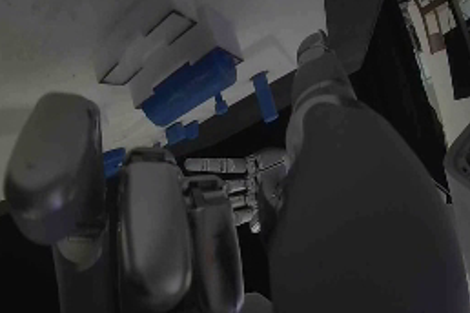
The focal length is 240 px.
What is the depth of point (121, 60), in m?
0.105
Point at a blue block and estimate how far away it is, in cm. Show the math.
Position in the image: (190, 84)
Edges: (145, 115), (233, 59)
Apparent size = sqrt((233 - 145)^2 + (115 - 59)^2) = 104 px
Actual size: about 6.1 cm
Distance from the camera = focal length * actual size / apparent size = 240 * 6.1 / 104 = 14.1 cm
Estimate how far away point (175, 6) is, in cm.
9.1
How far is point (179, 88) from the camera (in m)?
0.133
